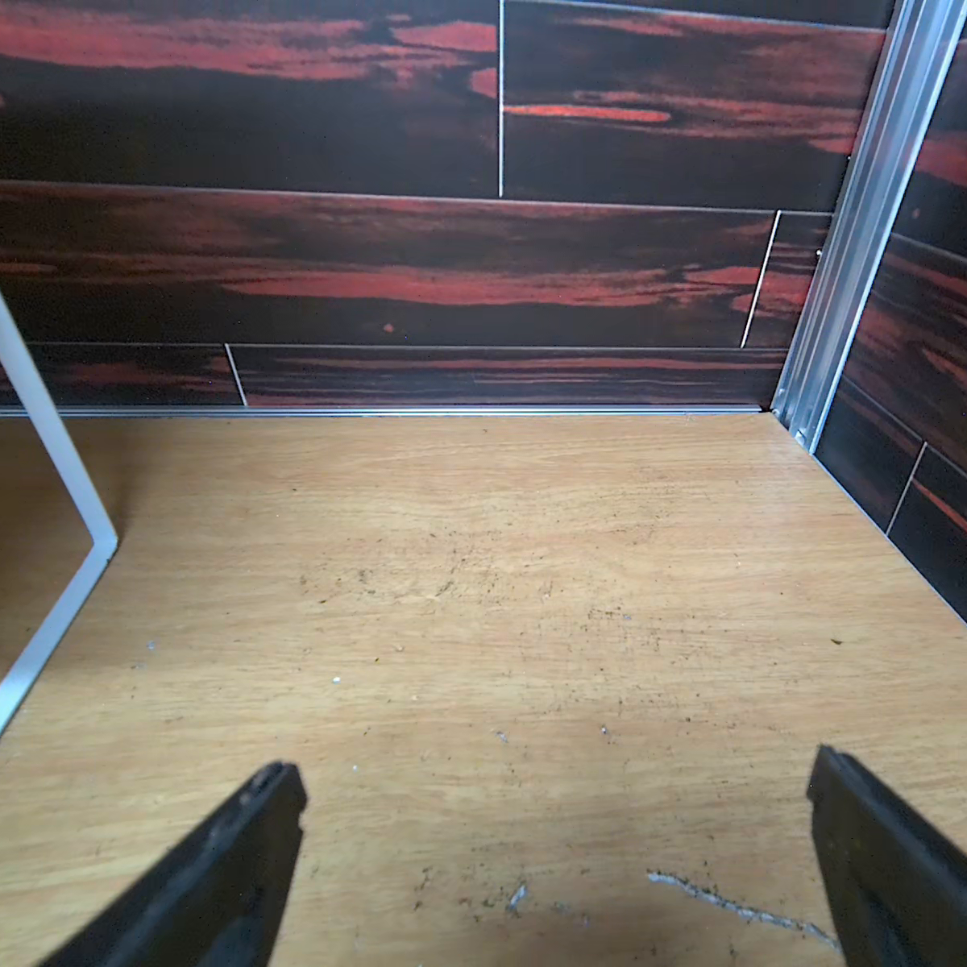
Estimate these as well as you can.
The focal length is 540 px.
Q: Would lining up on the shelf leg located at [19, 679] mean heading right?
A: No
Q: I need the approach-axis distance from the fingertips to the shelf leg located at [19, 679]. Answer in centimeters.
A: 10.9 centimeters
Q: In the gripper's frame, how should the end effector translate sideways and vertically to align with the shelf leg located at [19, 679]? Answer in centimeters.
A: 23.0 centimeters to the left and 9.0 centimeters down
